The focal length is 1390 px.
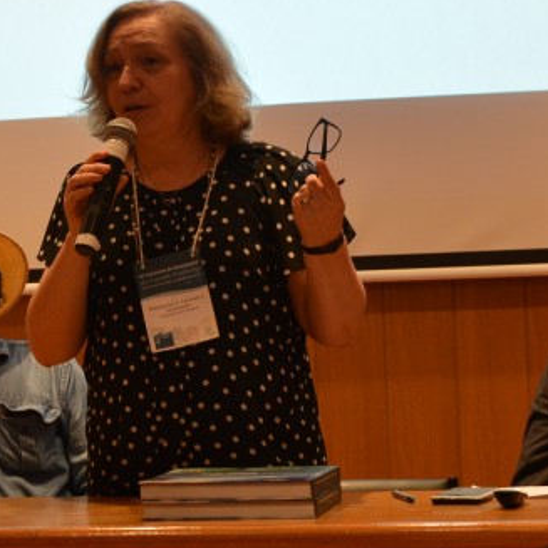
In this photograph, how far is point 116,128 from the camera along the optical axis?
7.20 feet

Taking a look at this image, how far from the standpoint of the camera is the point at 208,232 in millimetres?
2265

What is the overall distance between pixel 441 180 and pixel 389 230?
181 millimetres

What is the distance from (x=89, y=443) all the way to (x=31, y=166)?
59.0 inches

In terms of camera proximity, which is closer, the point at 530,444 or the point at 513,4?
the point at 530,444

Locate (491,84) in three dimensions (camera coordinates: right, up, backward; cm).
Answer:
(54, 47, -343)

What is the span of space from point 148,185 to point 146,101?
0.49 feet

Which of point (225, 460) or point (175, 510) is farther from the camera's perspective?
point (225, 460)

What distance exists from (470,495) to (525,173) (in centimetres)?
162

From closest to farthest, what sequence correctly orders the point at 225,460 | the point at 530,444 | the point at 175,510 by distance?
the point at 175,510, the point at 225,460, the point at 530,444

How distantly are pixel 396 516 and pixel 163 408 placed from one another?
1.74 ft

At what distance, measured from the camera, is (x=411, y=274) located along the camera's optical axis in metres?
3.47

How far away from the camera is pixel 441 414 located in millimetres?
3579

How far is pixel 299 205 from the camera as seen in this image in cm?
209

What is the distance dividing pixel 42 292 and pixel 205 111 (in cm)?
41

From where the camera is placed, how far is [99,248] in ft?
7.51

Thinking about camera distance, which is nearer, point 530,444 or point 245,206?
point 245,206

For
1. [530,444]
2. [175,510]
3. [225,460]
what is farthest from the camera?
[530,444]

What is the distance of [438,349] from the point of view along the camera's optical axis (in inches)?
141

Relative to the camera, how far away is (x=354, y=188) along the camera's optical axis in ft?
11.6

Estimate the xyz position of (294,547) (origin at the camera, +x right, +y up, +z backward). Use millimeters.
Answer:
(26, -351, -1797)

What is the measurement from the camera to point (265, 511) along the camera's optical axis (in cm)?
187

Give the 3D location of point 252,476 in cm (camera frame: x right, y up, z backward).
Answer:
(-3, -28, -190)
